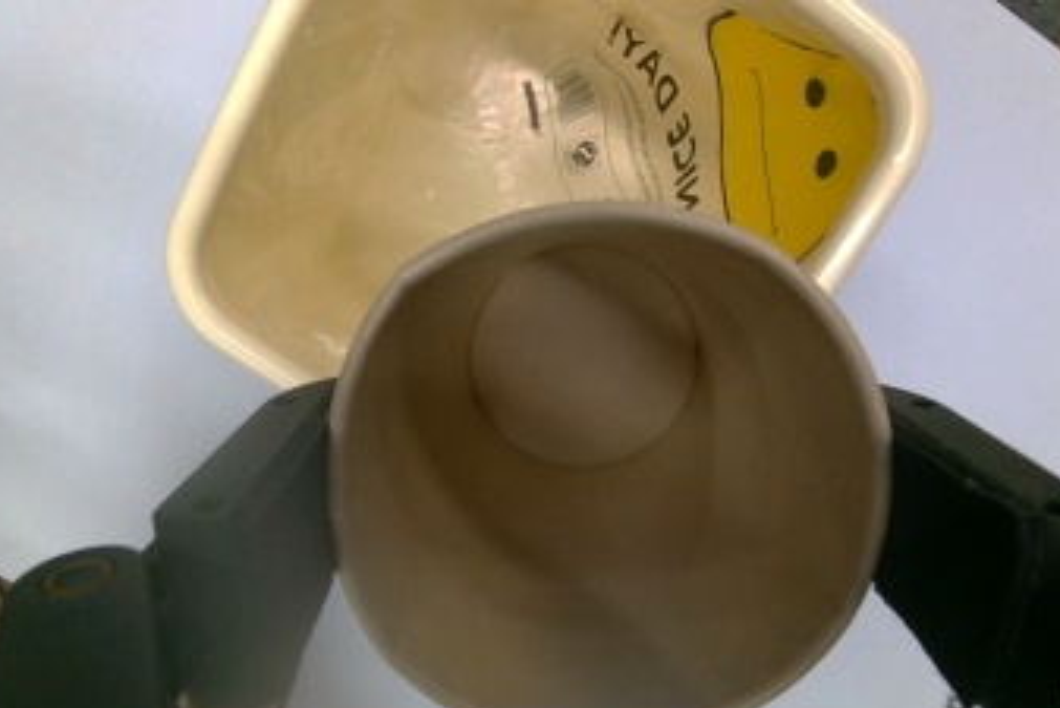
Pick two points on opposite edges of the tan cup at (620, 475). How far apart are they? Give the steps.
Real size ≈ 6.9 cm
Endpoints: (331, 475), (885, 475)
Size in the image = 885 − 331 = 554 px
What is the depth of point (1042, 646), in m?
0.07
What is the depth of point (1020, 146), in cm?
31.0
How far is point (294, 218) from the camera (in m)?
0.24
